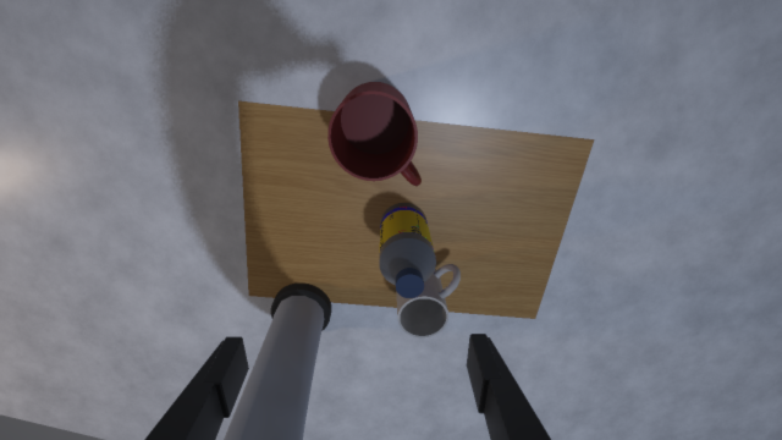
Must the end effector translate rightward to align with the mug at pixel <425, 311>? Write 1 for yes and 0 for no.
1
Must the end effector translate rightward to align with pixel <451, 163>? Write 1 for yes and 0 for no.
1
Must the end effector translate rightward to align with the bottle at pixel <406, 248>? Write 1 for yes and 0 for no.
1
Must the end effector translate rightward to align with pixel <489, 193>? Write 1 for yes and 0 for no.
1
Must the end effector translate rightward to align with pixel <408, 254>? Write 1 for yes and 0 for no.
1
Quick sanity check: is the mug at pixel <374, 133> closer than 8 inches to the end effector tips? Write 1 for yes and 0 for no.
0
